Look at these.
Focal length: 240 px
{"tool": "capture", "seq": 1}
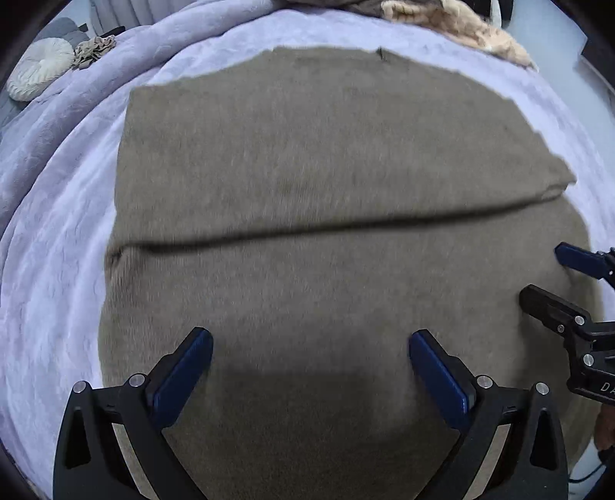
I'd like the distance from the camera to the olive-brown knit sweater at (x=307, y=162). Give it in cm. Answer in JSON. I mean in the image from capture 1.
{"answer_cm": 12.4}

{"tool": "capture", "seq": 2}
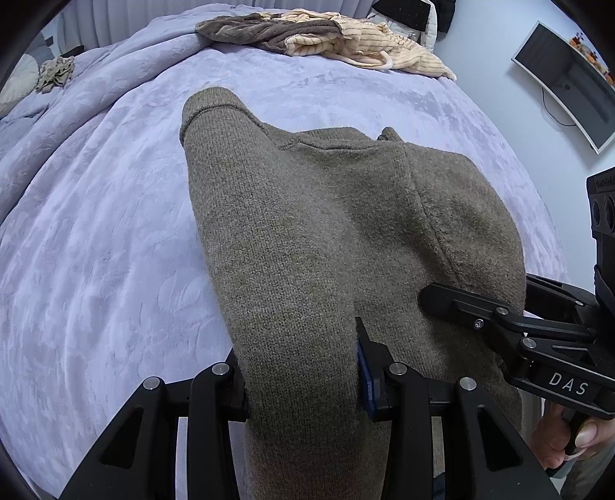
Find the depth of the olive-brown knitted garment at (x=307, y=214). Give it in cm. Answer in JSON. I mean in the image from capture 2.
{"answer_cm": 9.9}

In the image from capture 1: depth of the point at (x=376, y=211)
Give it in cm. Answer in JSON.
{"answer_cm": 11.2}

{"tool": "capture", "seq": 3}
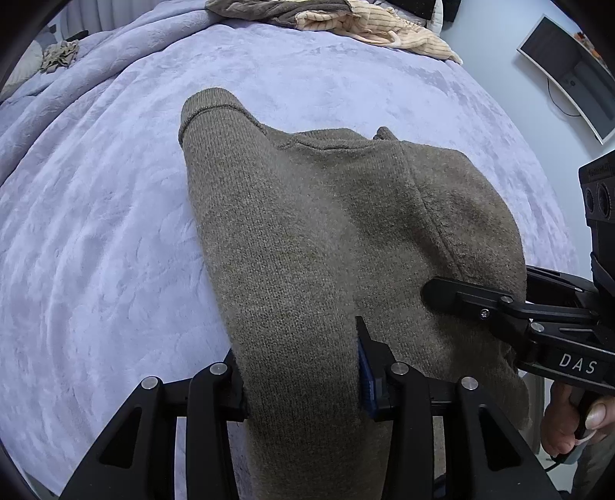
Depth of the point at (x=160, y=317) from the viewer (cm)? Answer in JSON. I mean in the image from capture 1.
{"answer_cm": 9.3}

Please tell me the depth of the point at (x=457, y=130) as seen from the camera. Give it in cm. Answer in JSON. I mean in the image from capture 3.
{"answer_cm": 32.3}

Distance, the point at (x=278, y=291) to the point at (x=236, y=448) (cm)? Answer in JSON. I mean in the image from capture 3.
{"answer_cm": 11.6}

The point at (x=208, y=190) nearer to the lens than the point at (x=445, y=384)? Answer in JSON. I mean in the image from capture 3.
{"answer": false}

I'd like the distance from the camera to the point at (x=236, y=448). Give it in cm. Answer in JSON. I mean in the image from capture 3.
{"answer_cm": 10.3}

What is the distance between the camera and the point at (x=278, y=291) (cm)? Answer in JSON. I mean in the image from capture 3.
{"answer_cm": 7.7}

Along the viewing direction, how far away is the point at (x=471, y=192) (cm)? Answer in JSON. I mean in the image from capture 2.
{"answer_cm": 11.9}

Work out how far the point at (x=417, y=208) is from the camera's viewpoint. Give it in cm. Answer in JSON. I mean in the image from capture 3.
{"answer_cm": 12.1}

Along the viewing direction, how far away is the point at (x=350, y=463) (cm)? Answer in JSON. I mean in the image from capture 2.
{"answer_cm": 6.6}

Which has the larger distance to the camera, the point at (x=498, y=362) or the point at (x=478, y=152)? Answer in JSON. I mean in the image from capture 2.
{"answer": "point at (x=478, y=152)"}

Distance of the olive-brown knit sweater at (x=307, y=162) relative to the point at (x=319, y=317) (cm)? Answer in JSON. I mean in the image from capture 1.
{"answer_cm": 8.2}

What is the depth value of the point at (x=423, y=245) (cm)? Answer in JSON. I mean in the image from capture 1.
{"answer_cm": 10.6}

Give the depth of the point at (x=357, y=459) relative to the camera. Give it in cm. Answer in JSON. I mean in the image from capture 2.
{"answer_cm": 6.8}

